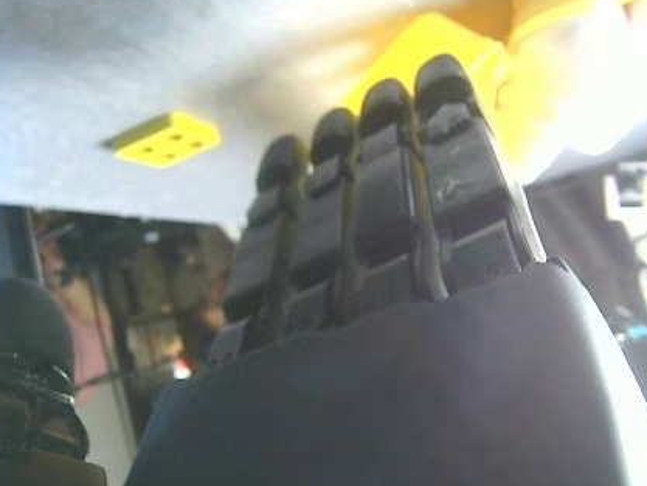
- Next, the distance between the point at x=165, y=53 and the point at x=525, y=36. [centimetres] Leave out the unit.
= 14.1
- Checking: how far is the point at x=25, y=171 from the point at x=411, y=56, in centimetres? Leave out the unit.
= 19.6
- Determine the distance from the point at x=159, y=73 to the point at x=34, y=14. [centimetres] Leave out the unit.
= 5.7
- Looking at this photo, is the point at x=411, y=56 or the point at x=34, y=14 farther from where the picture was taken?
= point at x=411, y=56
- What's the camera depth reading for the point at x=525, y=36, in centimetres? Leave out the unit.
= 20.8
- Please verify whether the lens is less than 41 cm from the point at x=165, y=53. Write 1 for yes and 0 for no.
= 1
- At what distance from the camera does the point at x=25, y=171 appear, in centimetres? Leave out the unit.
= 25.3
